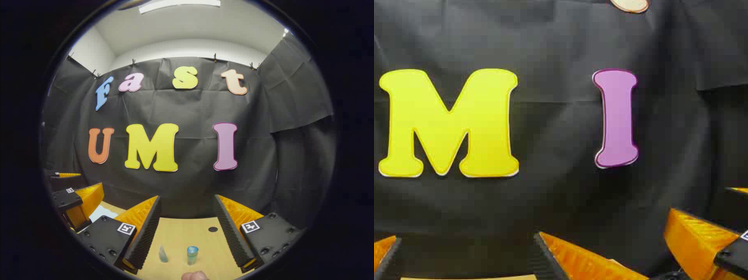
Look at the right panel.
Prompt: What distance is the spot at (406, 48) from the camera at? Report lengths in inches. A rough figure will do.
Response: The range from the camera to the spot at (406, 48) is 19 in.

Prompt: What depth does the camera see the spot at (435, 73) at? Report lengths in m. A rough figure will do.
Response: The distance from the camera to the spot at (435, 73) is 0.52 m.

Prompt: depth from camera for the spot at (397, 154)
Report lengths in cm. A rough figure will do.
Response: The depth of the spot at (397, 154) is 50 cm.

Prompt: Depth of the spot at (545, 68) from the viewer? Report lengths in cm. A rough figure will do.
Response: Seen from the camera, the spot at (545, 68) lies at a depth of 62 cm.

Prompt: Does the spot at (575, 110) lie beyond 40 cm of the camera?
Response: Yes.

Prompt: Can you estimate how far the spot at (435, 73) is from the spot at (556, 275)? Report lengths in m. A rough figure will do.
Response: The spot at (435, 73) lies at a distance from the spot at (556, 275) of about 0.56 m.

